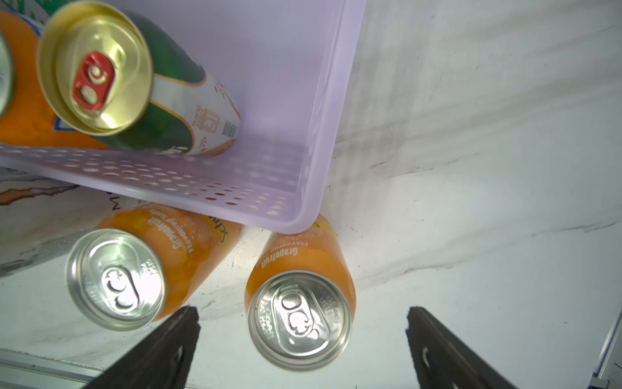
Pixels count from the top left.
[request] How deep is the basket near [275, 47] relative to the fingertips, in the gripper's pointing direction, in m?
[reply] Roughly 0.168 meters.
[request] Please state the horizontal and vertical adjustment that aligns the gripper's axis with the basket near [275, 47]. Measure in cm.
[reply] The alignment correction needed for the basket near [275, 47] in the gripper's own frame is 2.6 centimeters to the left and 11.0 centimeters up.
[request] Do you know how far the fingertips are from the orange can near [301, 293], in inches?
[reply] The fingertips are 0.6 inches from the orange can near [301, 293].
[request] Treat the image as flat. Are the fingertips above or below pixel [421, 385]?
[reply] In the image, the fingertips are above pixel [421, 385].
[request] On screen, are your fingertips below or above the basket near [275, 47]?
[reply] The fingertips appear below the basket near [275, 47] in the shot.
